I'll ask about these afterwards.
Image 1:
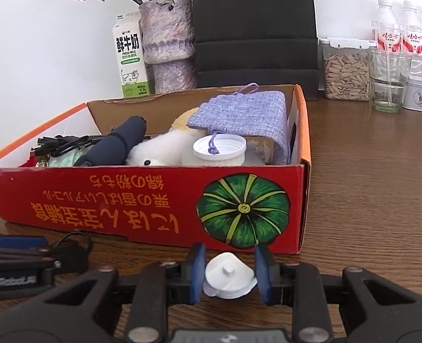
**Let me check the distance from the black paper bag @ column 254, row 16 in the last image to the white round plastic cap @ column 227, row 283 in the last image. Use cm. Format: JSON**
{"answer_cm": 53.0}

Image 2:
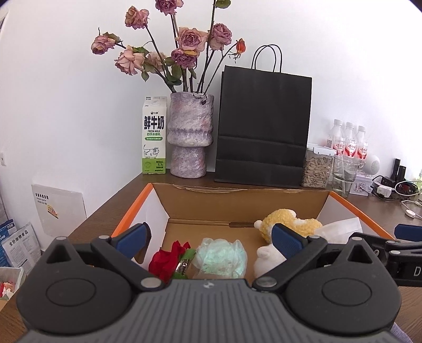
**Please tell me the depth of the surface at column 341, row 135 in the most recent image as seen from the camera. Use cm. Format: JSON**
{"answer_cm": 55.5}

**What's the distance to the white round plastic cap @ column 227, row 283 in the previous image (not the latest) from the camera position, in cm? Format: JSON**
{"answer_cm": 12.7}

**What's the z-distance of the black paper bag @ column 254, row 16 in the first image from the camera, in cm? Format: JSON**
{"answer_cm": 51.0}

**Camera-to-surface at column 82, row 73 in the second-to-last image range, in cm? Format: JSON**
{"answer_cm": 84.7}

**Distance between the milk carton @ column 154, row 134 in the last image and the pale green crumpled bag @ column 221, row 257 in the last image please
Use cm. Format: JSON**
{"answer_cm": 45.0}

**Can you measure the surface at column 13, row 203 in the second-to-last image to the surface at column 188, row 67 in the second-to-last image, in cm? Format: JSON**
{"answer_cm": 49.8}

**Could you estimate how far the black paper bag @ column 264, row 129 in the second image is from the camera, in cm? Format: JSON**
{"answer_cm": 50.9}

